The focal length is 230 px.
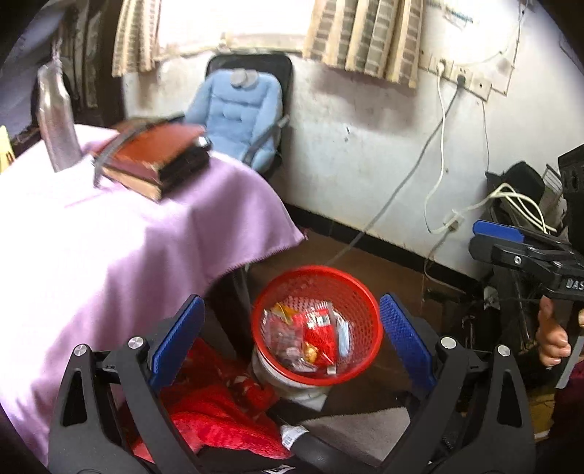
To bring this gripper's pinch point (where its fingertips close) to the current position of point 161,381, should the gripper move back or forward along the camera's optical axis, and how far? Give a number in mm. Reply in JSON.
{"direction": "back", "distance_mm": 73}

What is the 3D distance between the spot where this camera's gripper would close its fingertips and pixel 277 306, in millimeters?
282

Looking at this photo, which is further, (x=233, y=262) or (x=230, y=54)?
(x=230, y=54)

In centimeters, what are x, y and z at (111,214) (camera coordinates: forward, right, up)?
(16.1, -17.1, 1.7)

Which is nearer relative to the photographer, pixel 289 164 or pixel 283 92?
pixel 283 92

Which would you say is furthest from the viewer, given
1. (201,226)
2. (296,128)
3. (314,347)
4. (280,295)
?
(296,128)

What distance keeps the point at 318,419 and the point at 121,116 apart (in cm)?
218.8

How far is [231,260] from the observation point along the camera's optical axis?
0.25 meters

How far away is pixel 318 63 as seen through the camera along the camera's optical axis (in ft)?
2.30

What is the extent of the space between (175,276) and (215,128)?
0.95m

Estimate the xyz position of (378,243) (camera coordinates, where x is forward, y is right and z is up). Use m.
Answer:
(1.145, 0.462, -0.057)

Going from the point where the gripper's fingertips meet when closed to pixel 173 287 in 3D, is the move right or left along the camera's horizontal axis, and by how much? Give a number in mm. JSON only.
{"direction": "left", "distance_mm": 106}

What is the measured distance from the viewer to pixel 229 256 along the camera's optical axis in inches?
9.63

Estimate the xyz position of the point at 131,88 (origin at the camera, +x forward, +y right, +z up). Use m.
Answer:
(1.116, -1.241, 1.114)

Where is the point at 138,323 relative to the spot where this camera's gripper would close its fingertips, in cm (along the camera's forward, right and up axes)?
(1.1, -12.6, -4.0)

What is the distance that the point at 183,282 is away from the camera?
183 mm

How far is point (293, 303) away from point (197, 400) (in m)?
0.26

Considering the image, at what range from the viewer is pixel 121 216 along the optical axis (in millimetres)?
160

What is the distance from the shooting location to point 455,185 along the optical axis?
766mm

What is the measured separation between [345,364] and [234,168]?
372 mm

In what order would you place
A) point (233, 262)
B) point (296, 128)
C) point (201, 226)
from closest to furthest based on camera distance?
point (201, 226) < point (233, 262) < point (296, 128)

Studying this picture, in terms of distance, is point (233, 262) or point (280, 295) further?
point (280, 295)

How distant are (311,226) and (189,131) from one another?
110.1cm

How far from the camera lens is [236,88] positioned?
783mm

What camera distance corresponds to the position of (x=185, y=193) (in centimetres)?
19.2

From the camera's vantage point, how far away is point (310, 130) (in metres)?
0.92

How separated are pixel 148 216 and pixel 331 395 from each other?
84.8 centimetres
